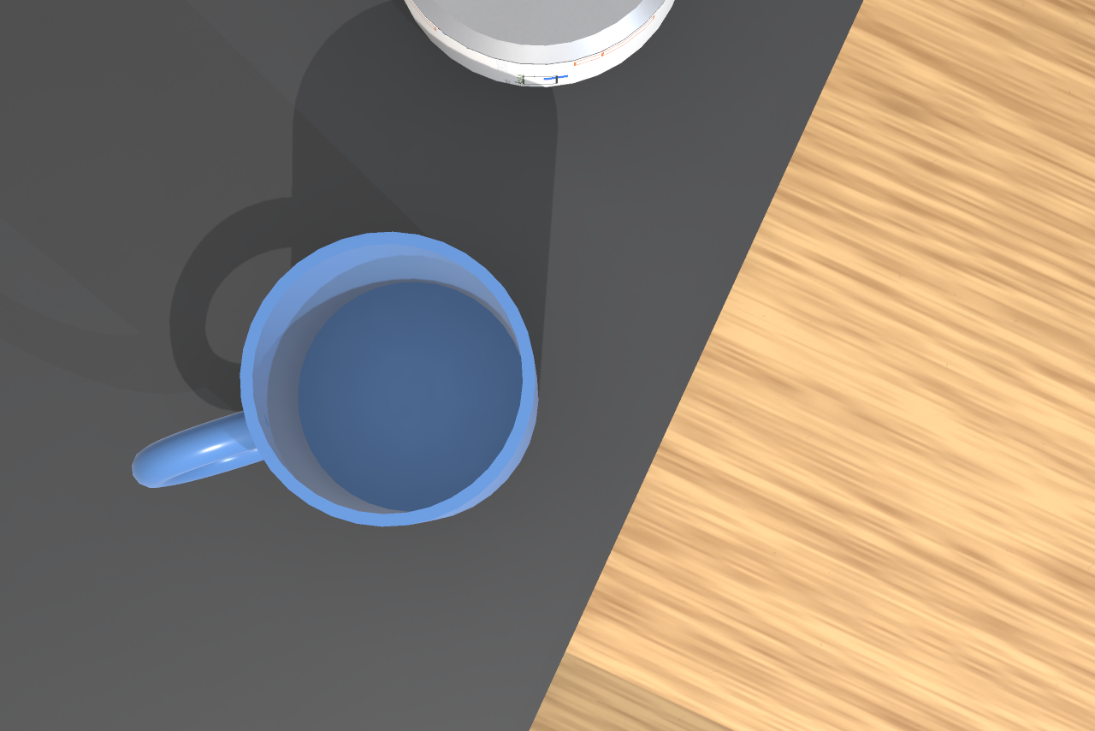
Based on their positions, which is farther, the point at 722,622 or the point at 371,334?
the point at 722,622

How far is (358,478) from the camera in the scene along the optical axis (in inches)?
19.43

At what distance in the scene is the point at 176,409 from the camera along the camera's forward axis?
0.499 meters

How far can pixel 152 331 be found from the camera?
1.644 feet

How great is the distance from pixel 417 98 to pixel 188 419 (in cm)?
11.3

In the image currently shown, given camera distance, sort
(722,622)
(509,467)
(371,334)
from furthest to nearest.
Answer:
1. (722,622)
2. (371,334)
3. (509,467)

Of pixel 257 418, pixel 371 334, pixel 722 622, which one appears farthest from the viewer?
pixel 722 622

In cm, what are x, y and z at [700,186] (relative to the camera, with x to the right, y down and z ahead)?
(4.4, -5.2, 50.3)

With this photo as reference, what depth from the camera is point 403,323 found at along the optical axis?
49.7 centimetres

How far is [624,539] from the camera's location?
93.1 centimetres

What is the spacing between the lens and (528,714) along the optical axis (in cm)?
49.2

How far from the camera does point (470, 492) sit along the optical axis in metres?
0.419

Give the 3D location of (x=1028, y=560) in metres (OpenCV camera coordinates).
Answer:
(0.256, 0.103, 0.929)

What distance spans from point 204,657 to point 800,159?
0.544 meters

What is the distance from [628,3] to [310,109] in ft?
0.325

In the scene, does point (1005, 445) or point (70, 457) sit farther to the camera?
point (1005, 445)

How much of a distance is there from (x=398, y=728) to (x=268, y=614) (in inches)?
1.93

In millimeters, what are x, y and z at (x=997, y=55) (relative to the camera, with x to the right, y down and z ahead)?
(245, -168, 950)

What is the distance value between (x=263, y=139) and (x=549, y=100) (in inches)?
3.29

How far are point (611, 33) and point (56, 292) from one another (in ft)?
0.574

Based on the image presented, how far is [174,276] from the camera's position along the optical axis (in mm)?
502

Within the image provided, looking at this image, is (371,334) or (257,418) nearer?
(257,418)

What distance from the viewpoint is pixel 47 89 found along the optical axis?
1.662ft
